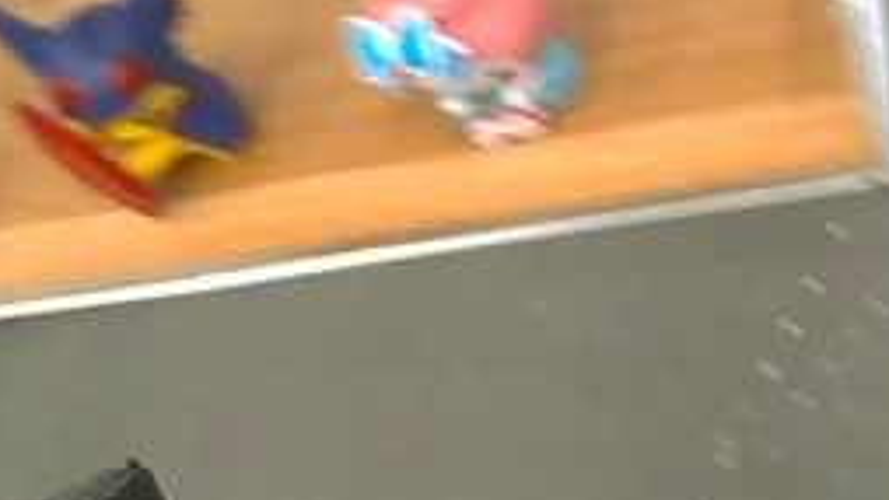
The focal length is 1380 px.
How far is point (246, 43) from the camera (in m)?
0.407
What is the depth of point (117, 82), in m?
0.343
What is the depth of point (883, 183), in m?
0.337
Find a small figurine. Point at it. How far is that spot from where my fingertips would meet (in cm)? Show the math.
Where the fingertips would meet: pixel (567, 498), depth ≈ 14.9 cm
Small figurine: pixel (131, 110), depth ≈ 34.8 cm
Ahead = object depth − fingertip depth = 34.8 − 14.9 = 19.9 cm
Right of the fingertips ≈ -11.6 cm
Down from the fingertips ≈ -7.2 cm
Distance = √(ahead² + right² + down²) = √(19.9² + (-11.6)² + (-7.2)²) = 24.1 cm
